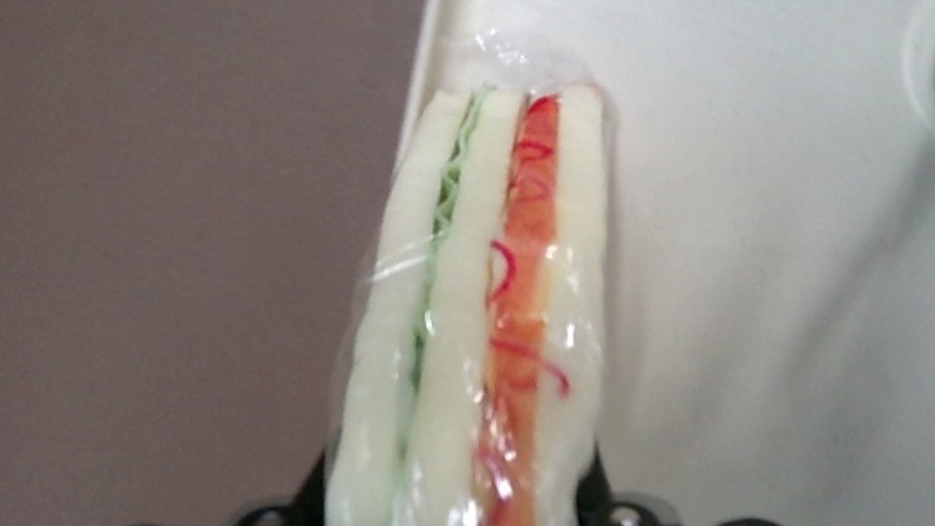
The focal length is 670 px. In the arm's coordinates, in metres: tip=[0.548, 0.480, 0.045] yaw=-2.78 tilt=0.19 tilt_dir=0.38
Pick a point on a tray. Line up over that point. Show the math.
Tray: pixel (826, 267)
Spot straight below the gripper: (468, 454)
Gap right in the picture ≈ 0.088 m
Gap up in the picture ≈ 0.036 m
Picture right, in the arm's axes = (cos(yaw), sin(yaw)) = (cos(-2.78), sin(-2.78)) = (-0.935, -0.354)
Picture up, in the arm's axes = (-sin(yaw), cos(yaw)) = (0.354, -0.935)
Move = gap right × picture right + gap up × picture up = 0.088 × (-0.935, -0.354) + 0.036 × (0.354, -0.935) = (-0.070, -0.065) m
Goal = tip + move = (0.548, 0.480) + (-0.070, -0.065) = (0.478, 0.415) m
Length of the move = √((-0.070)² + (-0.065)²) = 0.096 m
Lined up before moving (within 0.02 m)? 0.096 ≥ 0.02, so no
